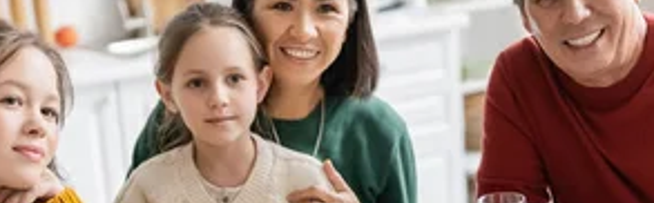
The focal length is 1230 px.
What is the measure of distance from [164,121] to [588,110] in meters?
0.68

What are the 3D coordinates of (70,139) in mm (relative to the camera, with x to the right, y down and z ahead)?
(-717, 106, 3442)

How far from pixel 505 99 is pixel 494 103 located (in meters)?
0.03

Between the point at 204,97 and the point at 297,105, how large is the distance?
27cm

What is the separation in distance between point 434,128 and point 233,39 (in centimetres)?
224

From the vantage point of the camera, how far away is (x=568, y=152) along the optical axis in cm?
196

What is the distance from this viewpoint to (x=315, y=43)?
189 centimetres

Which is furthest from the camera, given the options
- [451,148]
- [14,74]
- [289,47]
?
[451,148]

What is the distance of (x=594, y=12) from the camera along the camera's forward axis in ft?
6.11

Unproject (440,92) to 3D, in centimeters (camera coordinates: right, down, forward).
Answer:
(37, -3, 394)

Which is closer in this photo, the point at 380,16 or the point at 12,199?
the point at 12,199

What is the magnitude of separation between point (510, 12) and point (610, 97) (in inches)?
111

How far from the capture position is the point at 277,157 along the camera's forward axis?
182cm

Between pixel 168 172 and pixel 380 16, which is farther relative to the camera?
pixel 380 16

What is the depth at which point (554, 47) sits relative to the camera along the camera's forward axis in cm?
188

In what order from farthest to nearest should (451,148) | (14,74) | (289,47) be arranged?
1. (451,148)
2. (289,47)
3. (14,74)

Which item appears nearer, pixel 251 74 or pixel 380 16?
pixel 251 74

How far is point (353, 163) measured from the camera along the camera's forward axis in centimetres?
201

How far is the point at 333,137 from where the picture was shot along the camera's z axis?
1.99m

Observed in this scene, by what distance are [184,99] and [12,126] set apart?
0.31 meters

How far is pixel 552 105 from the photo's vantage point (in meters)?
1.97

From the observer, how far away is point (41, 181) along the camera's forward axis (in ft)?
5.20

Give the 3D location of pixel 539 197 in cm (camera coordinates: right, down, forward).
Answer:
(34, 15, 195)
